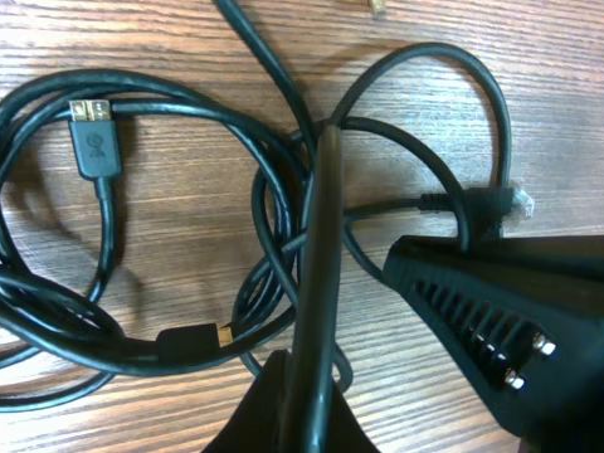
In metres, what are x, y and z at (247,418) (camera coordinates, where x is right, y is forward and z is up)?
(-0.008, 0.062, -0.029)

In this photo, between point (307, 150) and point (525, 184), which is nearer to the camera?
point (307, 150)

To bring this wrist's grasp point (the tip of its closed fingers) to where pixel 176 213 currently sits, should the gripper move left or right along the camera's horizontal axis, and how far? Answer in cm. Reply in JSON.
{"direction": "left", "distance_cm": 5.0}

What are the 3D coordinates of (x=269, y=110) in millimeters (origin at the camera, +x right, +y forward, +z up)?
(-13, 169, 48)

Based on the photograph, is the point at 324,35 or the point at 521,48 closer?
the point at 324,35

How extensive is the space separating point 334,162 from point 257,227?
0.258ft

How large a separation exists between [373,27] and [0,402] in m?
0.219

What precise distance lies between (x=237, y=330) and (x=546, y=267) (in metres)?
0.121

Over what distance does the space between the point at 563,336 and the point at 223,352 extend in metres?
0.115

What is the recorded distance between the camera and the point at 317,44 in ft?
0.550

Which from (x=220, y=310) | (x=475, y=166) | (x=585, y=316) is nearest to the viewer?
(x=585, y=316)

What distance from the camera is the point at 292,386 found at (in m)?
0.064

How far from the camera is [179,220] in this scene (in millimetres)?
170

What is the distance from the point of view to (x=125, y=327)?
17.6 cm

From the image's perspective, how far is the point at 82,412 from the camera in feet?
0.593

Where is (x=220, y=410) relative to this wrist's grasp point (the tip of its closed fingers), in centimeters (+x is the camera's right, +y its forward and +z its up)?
(-4.0, 11.3, -6.1)

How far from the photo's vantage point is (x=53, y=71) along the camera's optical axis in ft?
0.452

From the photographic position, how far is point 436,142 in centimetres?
20.3

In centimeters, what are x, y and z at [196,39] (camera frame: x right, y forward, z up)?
(-3.9, 15.1, 6.9)

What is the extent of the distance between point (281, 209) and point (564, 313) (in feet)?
0.343

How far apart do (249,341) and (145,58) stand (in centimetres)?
11.4

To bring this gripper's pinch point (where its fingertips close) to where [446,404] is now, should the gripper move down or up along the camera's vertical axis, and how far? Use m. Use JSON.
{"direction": "down", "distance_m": 0.086}

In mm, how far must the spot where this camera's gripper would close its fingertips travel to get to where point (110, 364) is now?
80

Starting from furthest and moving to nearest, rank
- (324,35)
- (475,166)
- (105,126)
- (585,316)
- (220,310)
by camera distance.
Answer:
(475,166)
(220,310)
(324,35)
(105,126)
(585,316)

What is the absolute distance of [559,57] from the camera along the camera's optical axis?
8.46 inches

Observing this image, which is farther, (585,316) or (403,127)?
(403,127)

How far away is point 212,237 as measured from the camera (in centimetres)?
17.7
